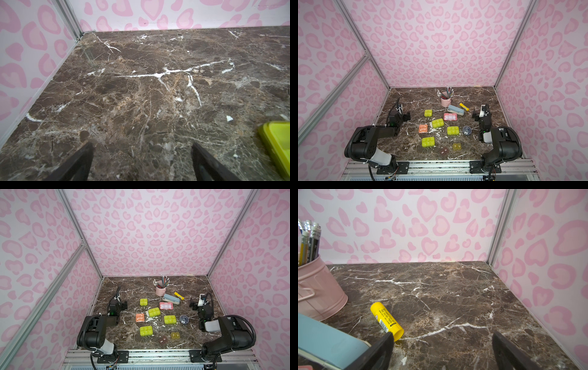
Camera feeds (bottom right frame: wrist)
I want to touch the grey-blue stapler at (329,339). How should I move, in my own frame?
(A) right 162 mm; up 49 mm; forward 30 mm (B) left 162 mm; down 49 mm; forward 30 mm (C) right 162 mm; down 49 mm; forward 30 mm (D) left 162 mm; up 49 mm; forward 30 mm
(B)

how far r the fingers from the yellow glue stick at (386,319)
(A) 310 mm (B) 157 mm
(B)

